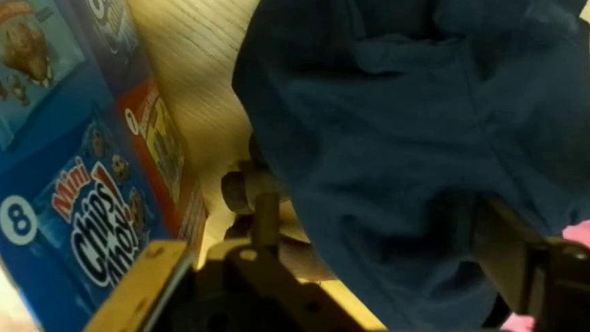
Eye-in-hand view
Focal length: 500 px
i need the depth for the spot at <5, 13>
164 mm.
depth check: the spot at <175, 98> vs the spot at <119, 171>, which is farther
The spot at <175, 98>.
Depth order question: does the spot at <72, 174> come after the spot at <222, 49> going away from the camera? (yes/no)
No.
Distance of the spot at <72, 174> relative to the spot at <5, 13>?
57 mm.
